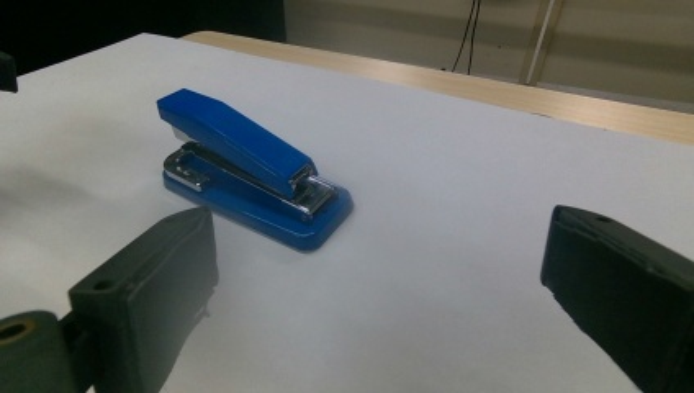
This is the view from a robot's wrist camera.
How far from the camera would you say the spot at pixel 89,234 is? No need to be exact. I'd estimate 22 centimeters.
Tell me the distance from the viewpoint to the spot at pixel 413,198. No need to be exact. 23 centimeters or so.
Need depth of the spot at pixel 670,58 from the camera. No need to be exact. 108 centimeters, roughly.
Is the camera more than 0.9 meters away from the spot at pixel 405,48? yes
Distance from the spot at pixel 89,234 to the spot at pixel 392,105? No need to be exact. They're about 25 centimeters apart.
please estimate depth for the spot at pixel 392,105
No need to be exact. Looks like 32 centimeters.
